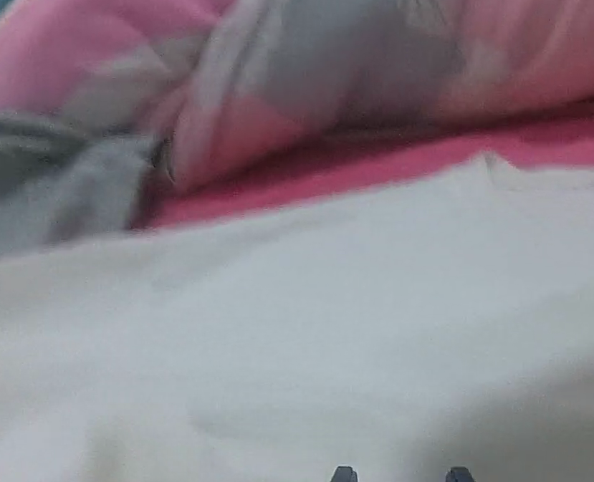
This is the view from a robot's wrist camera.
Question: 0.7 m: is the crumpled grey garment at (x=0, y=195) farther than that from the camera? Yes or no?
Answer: no

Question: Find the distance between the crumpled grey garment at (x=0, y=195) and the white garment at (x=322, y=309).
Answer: It's about 0.303 m.

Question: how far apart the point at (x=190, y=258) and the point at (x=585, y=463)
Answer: approx 0.245 m

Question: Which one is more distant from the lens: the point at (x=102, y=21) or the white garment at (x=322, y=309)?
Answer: The point at (x=102, y=21) is the farther one.

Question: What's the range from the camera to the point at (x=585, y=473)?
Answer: It's 0.153 m away.

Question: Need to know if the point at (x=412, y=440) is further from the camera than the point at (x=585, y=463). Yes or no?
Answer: yes

